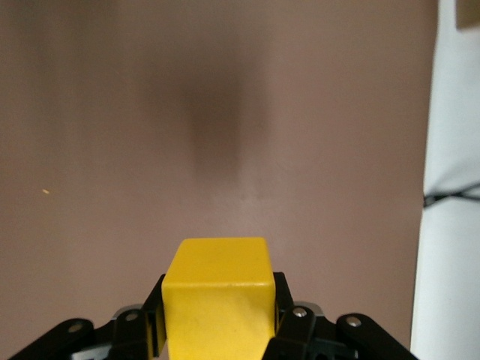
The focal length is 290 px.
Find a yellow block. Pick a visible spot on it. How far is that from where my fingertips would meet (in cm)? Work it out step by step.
Where the fingertips would meet: at (222, 286), depth: about 16.4 cm
Yellow block: at (219, 283), depth: about 12.5 cm
Forward = object depth - fingertip depth = 12.5 - 16.4 = -3.9 cm
Right of the fingertips: about 0.1 cm
Down from the fingertips: about -1.6 cm
Straight-line distance = sqrt(forward^2 + right^2 + down^2) = sqrt((-3.9)^2 + 0.1^2 + (-1.6)^2) = 4.2 cm
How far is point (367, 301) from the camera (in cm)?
39.8
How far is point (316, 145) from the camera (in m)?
0.362
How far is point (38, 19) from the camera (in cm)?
32.5
